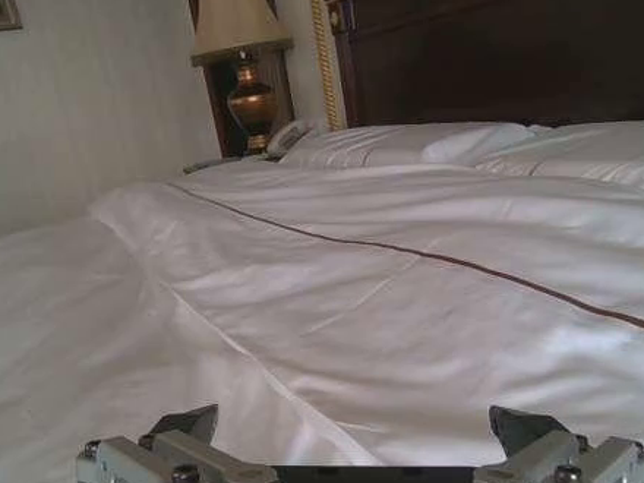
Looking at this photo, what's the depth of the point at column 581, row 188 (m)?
approximately 0.533 m
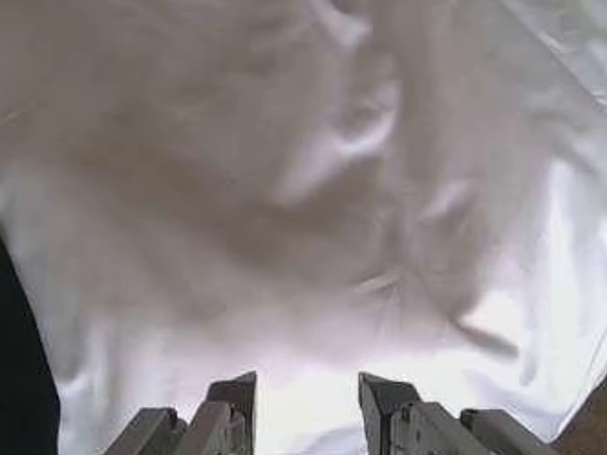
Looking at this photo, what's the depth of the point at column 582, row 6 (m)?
approximately 0.354 m
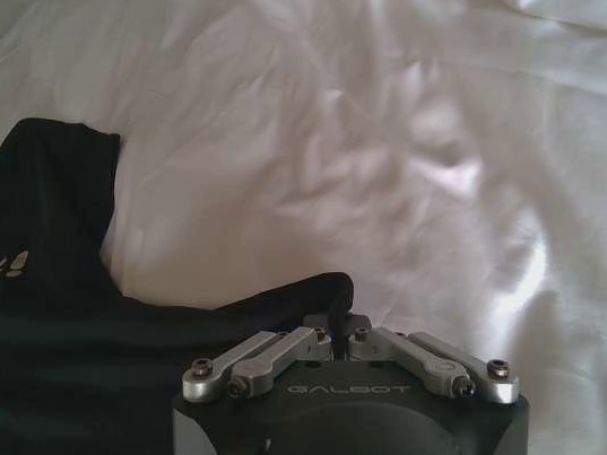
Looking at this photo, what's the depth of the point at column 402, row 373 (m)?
approximately 0.134 m
